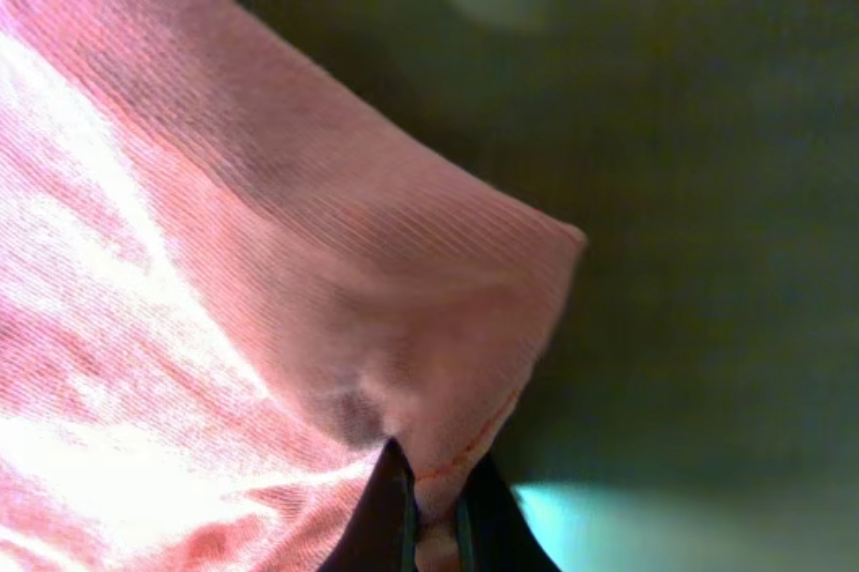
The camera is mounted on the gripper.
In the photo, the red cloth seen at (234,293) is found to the left of the gripper.
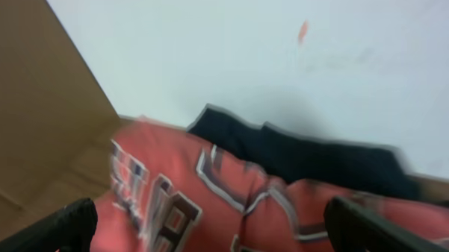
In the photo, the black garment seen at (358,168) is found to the right of the gripper.
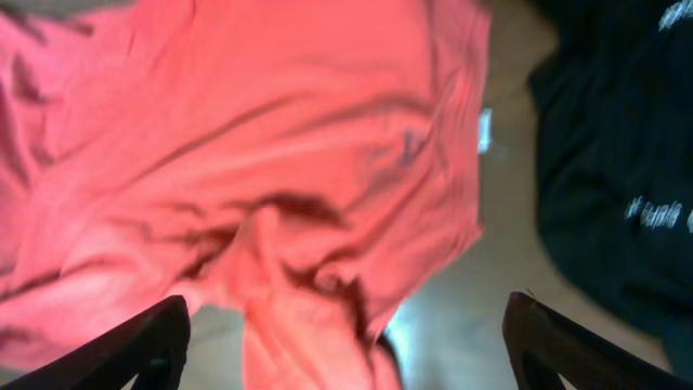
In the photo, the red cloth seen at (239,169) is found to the left of the gripper.
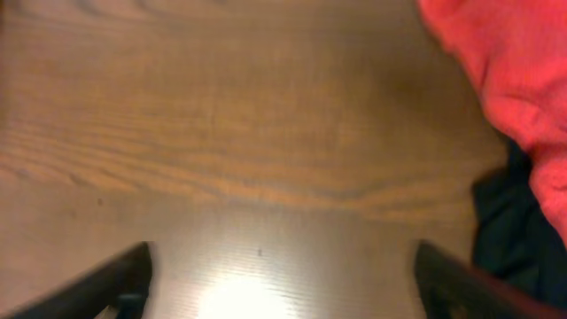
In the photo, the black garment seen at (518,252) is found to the right of the gripper.
